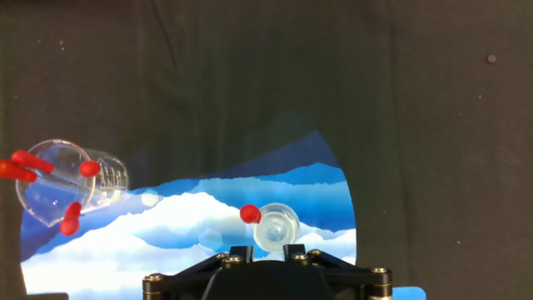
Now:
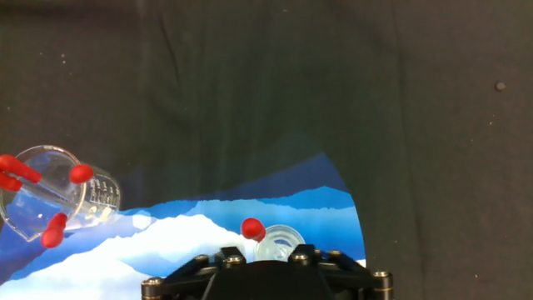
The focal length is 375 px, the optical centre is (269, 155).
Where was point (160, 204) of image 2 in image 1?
[165, 183]
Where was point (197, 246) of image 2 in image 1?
[202, 220]
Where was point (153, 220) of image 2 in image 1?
[160, 198]
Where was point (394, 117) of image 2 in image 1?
[385, 93]
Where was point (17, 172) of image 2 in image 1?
[32, 165]
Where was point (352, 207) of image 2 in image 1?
[344, 182]
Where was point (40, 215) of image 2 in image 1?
[55, 201]
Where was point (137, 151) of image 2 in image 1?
[141, 134]
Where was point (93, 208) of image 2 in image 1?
[104, 193]
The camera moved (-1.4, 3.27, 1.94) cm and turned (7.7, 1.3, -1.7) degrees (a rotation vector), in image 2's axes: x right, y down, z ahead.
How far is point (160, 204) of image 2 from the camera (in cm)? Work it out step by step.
Same point in image 1: (165, 183)
Lens distortion: small
Without the rotation = (165, 183) rotated by (-7.7, -1.3, 1.7) degrees = (152, 232)
Disparity in y = 232 - 204 = 28 px
Pixels from centre = 232 - 155 = 77 px
Depth = (focal length * move down - pixels from centre * move ahead) / disparity = (375 * 3.27 - 77 * 1.94) / 28 = (1226.25 - 149.38) / 28 = 1076.87 / 28 = 38.5 cm
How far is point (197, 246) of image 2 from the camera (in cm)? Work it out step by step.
Same point in image 1: (202, 220)
Lens distortion: small
Without the rotation = (202, 220) rotated by (-7.7, -1.3, 1.7) degrees = (188, 272)
Disparity in y = 272 - 246 = 26 px
Pixels from centre = 272 - 155 = 117 px
Depth = (focal length * move down - pixels from centre * move ahead) / disparity = (375 * 3.27 - 117 * 1.94) / 26 = (1226.25 - 226.98) / 26 = 999.27 / 26 = 38.4 cm
